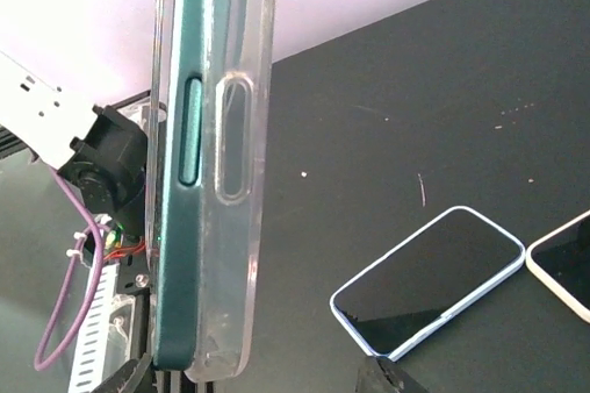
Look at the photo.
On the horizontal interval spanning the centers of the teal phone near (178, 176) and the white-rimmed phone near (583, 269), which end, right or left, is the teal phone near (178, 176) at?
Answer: left
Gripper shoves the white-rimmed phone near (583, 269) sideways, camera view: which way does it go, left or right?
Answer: right
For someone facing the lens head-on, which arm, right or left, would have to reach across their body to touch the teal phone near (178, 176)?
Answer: left
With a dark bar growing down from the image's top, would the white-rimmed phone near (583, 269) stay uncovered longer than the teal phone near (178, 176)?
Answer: yes
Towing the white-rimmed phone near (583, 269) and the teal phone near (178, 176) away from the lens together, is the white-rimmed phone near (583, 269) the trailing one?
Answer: no
